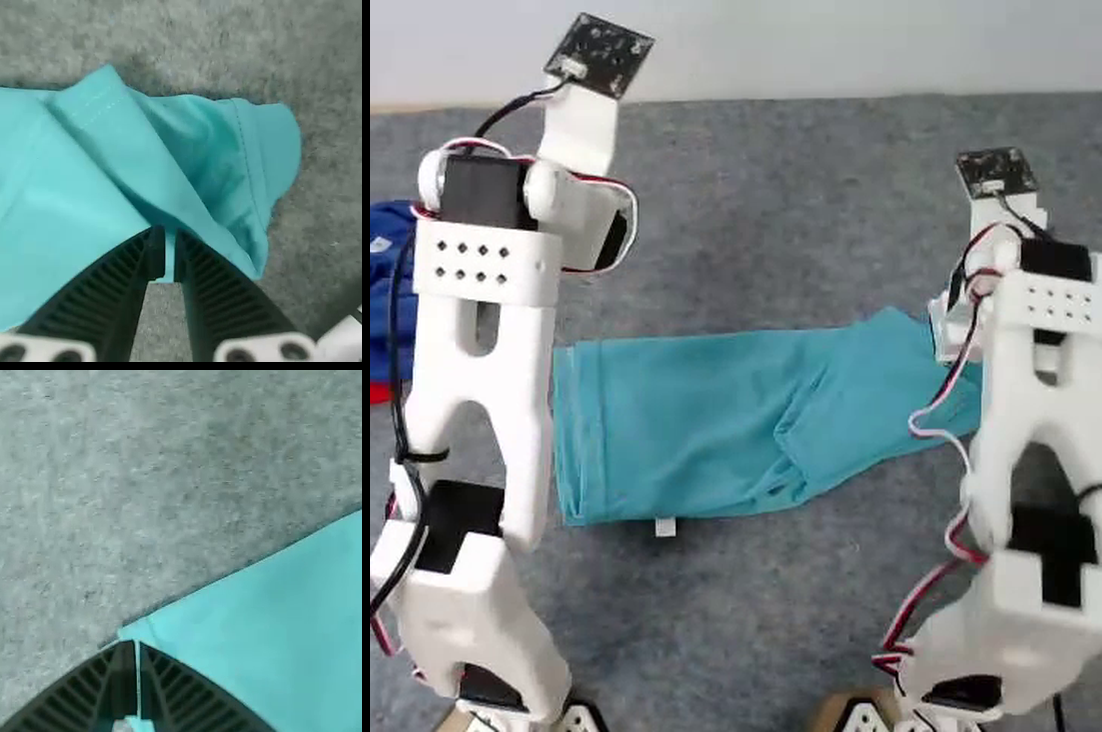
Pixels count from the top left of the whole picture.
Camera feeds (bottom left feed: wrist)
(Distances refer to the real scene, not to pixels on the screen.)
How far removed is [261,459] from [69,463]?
0.357 ft

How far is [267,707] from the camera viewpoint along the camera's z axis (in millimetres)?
257

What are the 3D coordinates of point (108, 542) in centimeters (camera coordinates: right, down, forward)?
(-4.1, -0.5, 27.5)

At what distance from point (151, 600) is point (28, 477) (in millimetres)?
102

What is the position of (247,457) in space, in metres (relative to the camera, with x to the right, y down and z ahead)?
(0.037, -0.051, 0.273)

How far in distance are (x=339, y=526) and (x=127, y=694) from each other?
0.590 feet

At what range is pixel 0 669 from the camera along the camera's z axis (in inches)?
10.75

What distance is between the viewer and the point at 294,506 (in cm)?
26.9

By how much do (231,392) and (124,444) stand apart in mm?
67

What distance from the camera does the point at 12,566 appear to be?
27.8 centimetres

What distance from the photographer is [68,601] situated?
274 mm

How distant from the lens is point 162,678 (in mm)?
114

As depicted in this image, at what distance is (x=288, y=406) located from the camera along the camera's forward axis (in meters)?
0.274

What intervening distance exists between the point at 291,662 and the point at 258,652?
1.7 centimetres

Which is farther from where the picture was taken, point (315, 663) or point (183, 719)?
point (315, 663)

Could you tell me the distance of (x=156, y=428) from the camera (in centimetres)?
27.9

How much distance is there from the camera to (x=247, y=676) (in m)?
0.259

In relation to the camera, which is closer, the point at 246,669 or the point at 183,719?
the point at 183,719

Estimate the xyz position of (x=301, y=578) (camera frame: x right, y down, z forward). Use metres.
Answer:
(0.064, 0.015, 0.262)

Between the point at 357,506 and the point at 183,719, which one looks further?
the point at 357,506

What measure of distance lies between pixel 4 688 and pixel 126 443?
156 mm
